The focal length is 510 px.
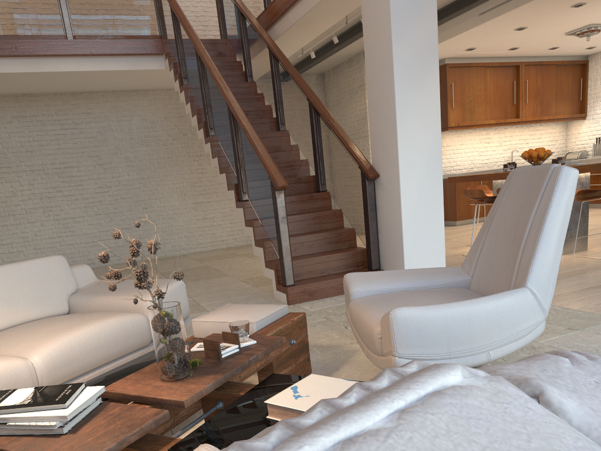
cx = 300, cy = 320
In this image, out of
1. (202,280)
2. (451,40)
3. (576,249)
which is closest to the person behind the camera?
(576,249)

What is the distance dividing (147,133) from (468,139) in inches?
231

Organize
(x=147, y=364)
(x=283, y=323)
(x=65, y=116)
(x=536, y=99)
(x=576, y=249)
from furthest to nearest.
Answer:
(x=536, y=99) > (x=65, y=116) > (x=576, y=249) > (x=283, y=323) > (x=147, y=364)

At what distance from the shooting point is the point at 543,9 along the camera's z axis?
252 inches

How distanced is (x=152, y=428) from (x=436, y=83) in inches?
155

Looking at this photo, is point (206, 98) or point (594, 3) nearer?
point (206, 98)

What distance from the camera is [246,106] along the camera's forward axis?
652 centimetres

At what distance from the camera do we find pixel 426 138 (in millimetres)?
4378

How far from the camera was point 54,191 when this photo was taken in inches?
335

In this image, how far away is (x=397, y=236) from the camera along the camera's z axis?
4.57m

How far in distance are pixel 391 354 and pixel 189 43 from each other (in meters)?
5.69

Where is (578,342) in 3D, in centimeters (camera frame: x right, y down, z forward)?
(158, 12, 290)

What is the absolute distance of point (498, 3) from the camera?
650 cm

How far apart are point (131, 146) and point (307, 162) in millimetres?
4332

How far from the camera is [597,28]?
7528 millimetres

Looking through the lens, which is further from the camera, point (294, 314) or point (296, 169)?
point (296, 169)

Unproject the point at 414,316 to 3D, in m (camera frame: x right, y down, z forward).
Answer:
(0.44, -0.02, 1.95)

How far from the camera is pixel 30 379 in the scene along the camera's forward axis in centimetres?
237

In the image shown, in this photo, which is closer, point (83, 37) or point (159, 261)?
point (83, 37)

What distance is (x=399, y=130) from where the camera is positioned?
4262 mm

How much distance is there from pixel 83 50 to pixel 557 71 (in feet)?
27.2

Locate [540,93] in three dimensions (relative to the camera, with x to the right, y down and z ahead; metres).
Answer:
(4.48, -4.25, 9.54)

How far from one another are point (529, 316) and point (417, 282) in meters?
0.73
